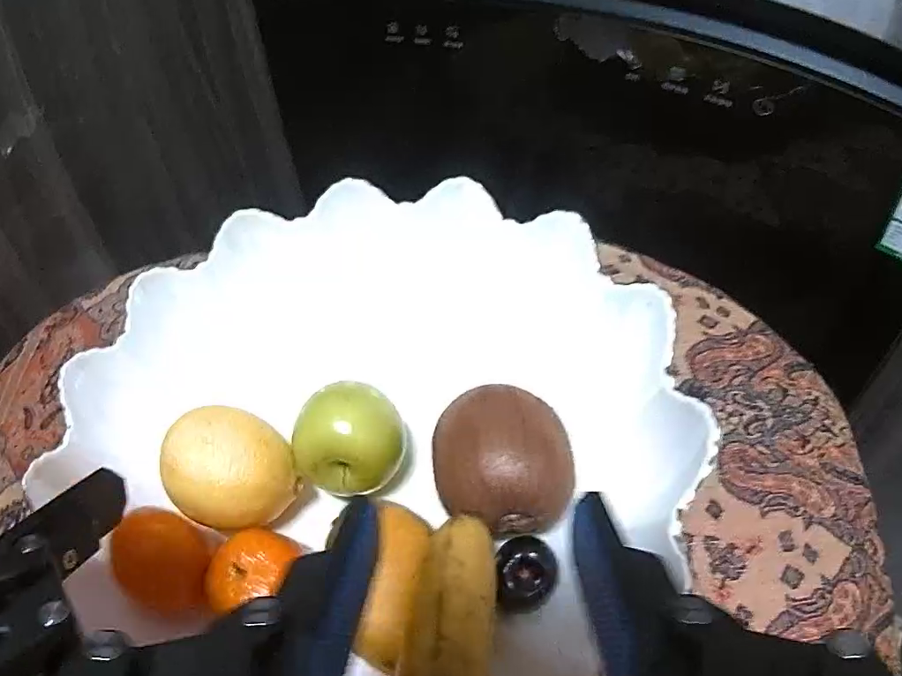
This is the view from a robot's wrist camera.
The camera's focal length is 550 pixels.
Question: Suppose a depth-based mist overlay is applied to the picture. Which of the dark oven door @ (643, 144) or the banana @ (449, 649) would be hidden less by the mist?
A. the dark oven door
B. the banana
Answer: B. the banana

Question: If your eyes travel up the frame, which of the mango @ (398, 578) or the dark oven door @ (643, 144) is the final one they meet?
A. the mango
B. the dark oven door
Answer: B. the dark oven door

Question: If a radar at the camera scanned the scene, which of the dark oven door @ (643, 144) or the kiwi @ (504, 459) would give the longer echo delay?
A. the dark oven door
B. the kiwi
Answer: A. the dark oven door

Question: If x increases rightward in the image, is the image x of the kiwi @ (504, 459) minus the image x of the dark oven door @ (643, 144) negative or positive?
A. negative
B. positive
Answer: A. negative

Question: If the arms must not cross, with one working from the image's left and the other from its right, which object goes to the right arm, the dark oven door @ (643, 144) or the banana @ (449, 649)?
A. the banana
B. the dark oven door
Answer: B. the dark oven door

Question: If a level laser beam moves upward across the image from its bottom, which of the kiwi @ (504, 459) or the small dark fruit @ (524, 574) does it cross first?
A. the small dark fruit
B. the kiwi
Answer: A. the small dark fruit

